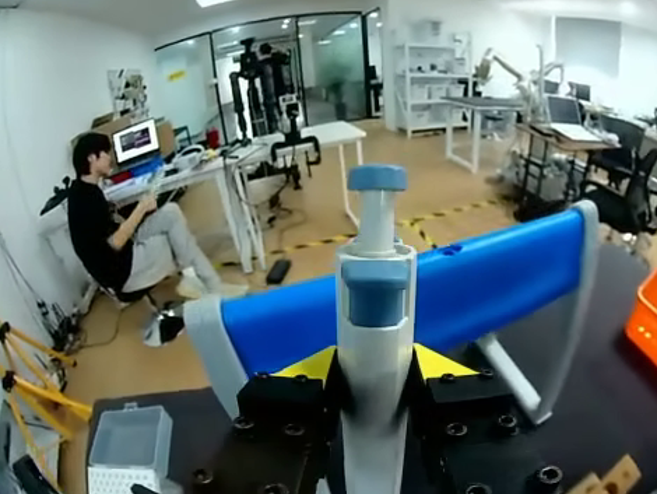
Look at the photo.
- What is the distance between the camera and the spot at pixel x=467, y=83 in metres?
- About 3.91 meters.
- Which has the larger distance to the camera, the spot at pixel x=206, y=251 or the spot at pixel x=400, y=135?
- The spot at pixel x=400, y=135.
- Looking at this photo, what's the depth of the spot at pixel x=302, y=272 in metres?
- About 1.85 meters.
